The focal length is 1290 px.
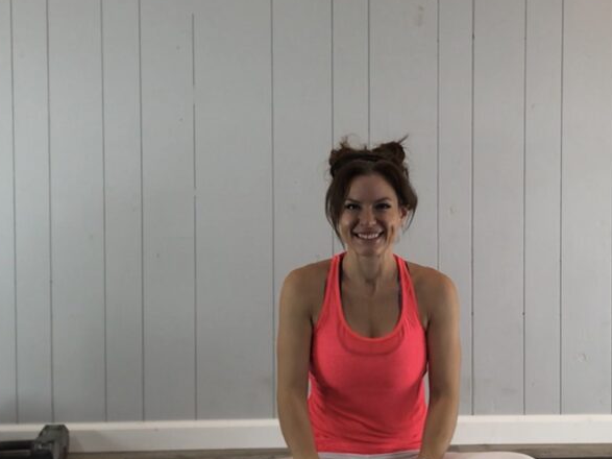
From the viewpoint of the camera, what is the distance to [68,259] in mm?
3781

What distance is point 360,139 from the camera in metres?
3.74

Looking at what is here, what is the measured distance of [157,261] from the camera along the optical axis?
378 cm

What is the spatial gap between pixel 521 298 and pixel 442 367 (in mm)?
1089

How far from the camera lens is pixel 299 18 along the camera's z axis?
3720 millimetres

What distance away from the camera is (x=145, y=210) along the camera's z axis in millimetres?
3770

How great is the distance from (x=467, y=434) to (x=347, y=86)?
3.55 ft

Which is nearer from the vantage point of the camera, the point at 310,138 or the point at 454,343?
the point at 454,343

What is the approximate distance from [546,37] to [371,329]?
1.38 meters

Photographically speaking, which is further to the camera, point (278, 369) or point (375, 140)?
point (375, 140)

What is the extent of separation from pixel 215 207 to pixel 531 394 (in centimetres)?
109

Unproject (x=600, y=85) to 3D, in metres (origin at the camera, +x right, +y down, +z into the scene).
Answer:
(0.87, -0.43, 3.75)

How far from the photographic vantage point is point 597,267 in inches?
149

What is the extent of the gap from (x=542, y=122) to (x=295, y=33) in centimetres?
77

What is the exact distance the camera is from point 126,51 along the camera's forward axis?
147 inches

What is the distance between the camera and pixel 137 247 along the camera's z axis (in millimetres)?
3777

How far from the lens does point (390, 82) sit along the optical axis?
12.3 ft

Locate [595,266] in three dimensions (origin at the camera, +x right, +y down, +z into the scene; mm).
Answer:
(861, 110, 3784)

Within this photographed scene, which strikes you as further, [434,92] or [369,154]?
[434,92]

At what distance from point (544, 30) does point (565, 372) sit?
40.0 inches

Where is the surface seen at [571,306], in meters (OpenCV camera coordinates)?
(0.79, 0.23, 3.79)
